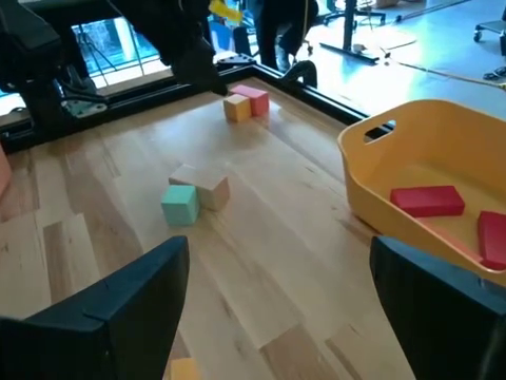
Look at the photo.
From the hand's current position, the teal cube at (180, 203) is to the left.
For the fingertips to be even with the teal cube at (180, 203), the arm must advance 9 inches.
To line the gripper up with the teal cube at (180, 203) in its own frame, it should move 3 inches to the left and 3 inches down.
